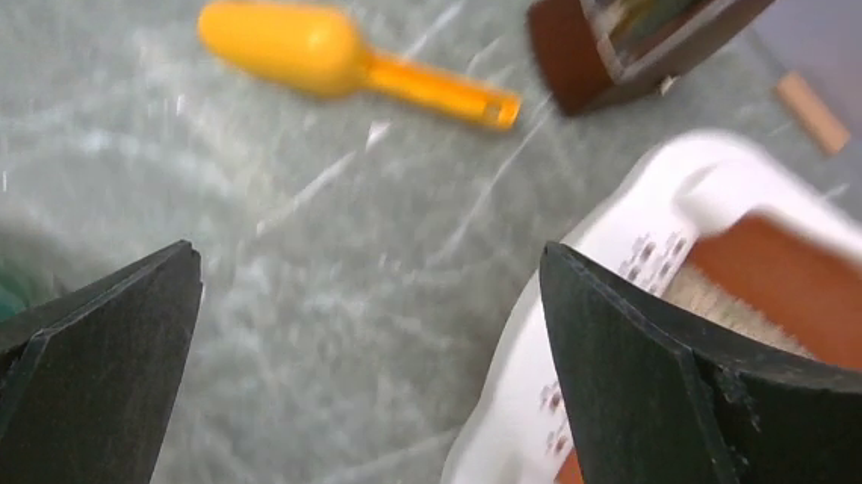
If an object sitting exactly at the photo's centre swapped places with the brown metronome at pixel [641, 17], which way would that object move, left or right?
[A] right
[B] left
[A] right

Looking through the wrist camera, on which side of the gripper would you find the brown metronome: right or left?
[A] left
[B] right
[B] right

